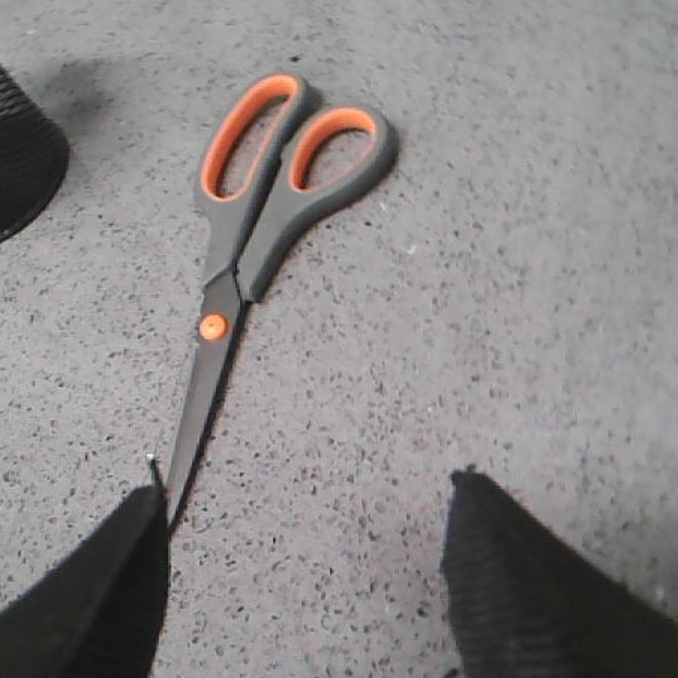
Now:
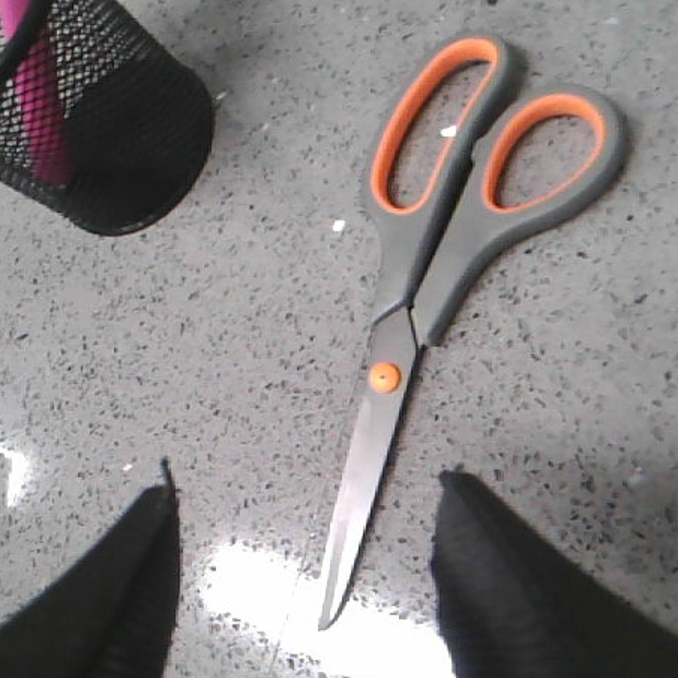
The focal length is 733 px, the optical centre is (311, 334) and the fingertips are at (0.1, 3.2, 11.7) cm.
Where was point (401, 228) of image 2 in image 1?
[227, 211]
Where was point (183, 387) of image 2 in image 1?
[30, 368]
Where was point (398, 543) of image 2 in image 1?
[226, 465]
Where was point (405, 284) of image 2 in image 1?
[231, 250]
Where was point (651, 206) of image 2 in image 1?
[416, 185]
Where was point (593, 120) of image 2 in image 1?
[369, 126]
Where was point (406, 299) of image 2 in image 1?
[232, 263]
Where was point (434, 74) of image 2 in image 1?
[250, 103]
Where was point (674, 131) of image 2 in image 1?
[428, 134]
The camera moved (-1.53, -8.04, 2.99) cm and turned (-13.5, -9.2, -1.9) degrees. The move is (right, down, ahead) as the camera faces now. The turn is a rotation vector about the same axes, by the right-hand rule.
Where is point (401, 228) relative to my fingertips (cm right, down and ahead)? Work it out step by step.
Same point in image 1: (227, 211)
Lens distortion: small
With the camera's turn undone = (227, 211) rotated by (13.5, 9.2, 1.9) degrees = (351, 22)
Shift in y = 22 − 228 = -206 px
Pixels from centre = 22 − 334 = -312 px
Depth = (focal length × move down − pixels from centre × move ahead) / shift = (733 × (-8.04) − (-312) × 2.99) / (-206) = (-5893.32 − (-932.88)) / (-206) = -4960.44 / (-206) = 24.1 cm
Right of the camera = (x − centre x) × depth / focal length = (401 − 311) × 24.1 / 733 = 3.0 cm
Down from the camera = (y − centre y) × depth / focal length = (228 − 334) × 24.1 / 733 = -3.5 cm
From the fingertips = (right, down, depth) − fingertips = (3.0, -3.5, 24.1) − (0.1, 3.2, 11.7) = (2.9, -6.7, 12.4) cm
Between the fingers? no
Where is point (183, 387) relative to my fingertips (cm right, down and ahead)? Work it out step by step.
Same point in image 1: (30, 368)
Lens distortion: small
With the camera's turn undone = (30, 368) rotated by (13.5, 9.2, 1.9) degrees = (157, 188)
Shift in y = 188 − 387 = -199 px
Pixels from centre = 188 − 334 = -146 px
Depth = (focal length × move down − pixels from centre × move ahead) / shift = (733 × (-8.04) − (-146) × 2.99) / (-199) = (-5893.32 − (-436.54)) / (-199) = -5456.78 / (-199) = 27.4 cm
Right of the camera = (x − centre x) × depth / focal length = (183 − 311) × 27.4 / 733 = -4.8 cm
Down from the camera = (y − centre y) × depth / focal length = (387 − 334) × 27.4 / 733 = 2.0 cm
From the fingertips = (right, down, depth) − fingertips = (-4.8, 2.0, 27.4) − (0.1, 3.2, 11.7) = (-4.9, -1.2, 15.7) cm
Between the fingers? no
